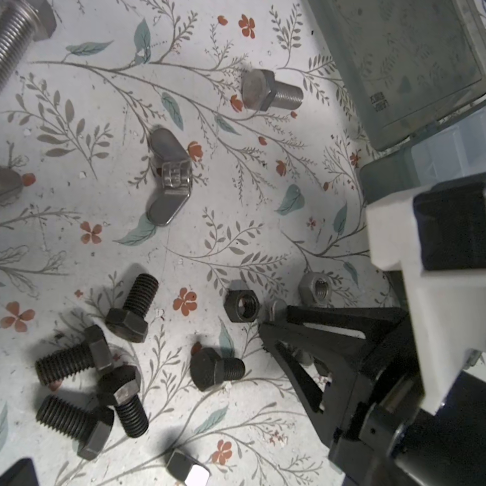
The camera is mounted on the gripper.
Would shifting the silver screw at (267, 93) to the left, in the camera's view, reduce its clearance from the black screw at (91, 354)?

yes

If someone at the camera is told to take the leftmost of the two, which do they pick, the silver screw at (267, 93) or the black screw at (91, 354)?

the black screw

With pixel rows counted downward from the top edge, which has the larger row number, the black screw at (91, 354) or the silver screw at (267, 93)?

the black screw

